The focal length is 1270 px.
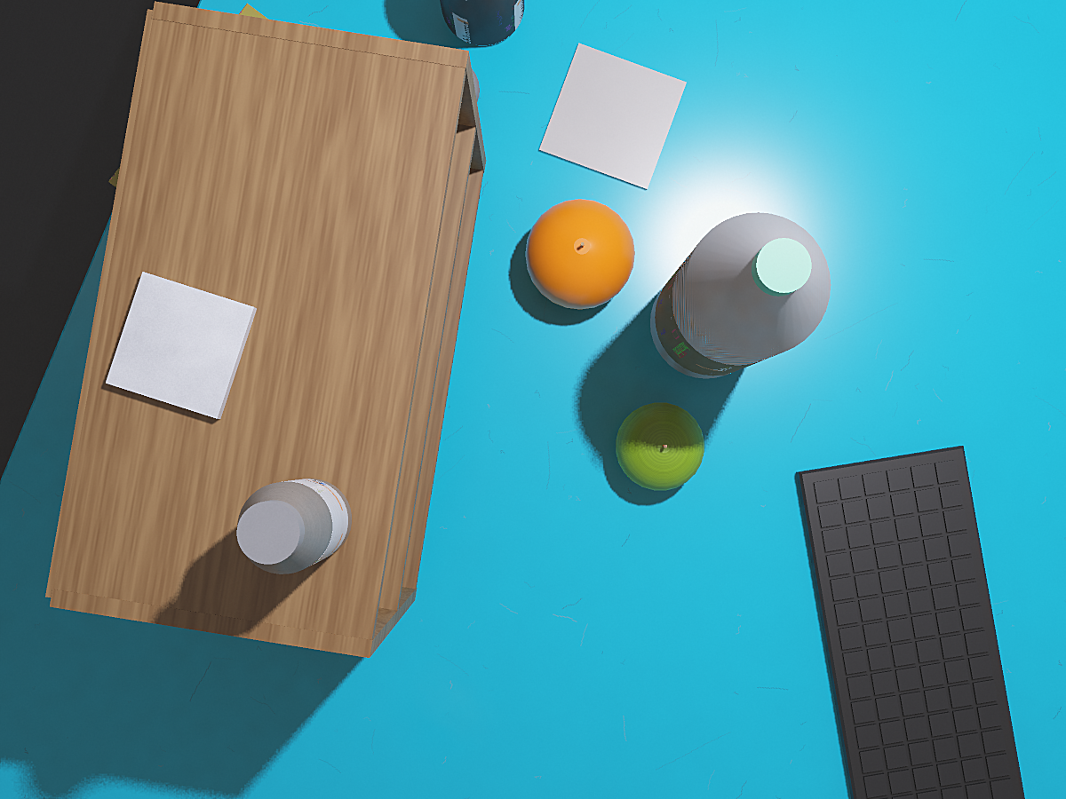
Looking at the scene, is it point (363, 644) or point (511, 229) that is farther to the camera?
point (511, 229)

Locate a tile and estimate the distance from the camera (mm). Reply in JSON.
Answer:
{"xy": [181, 345], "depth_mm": 714}

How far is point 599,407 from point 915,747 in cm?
35.6

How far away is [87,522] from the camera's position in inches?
28.27

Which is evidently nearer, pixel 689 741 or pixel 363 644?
pixel 363 644

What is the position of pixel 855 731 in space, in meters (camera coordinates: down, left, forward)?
(0.255, -0.247, 0.972)

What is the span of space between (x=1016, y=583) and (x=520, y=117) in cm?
53.6

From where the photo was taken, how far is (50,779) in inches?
38.76

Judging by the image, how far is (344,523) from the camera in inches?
27.10

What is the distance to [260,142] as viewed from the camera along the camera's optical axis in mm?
727

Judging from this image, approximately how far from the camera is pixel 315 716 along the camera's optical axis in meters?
0.986

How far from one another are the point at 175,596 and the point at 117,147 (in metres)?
1.138

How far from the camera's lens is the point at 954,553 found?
3.198ft

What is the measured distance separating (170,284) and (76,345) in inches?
12.71

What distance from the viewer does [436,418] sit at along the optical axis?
986 mm

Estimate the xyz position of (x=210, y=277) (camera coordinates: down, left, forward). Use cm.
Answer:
(-7.0, 18.4, 72.4)

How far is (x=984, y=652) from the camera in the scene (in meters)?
0.975
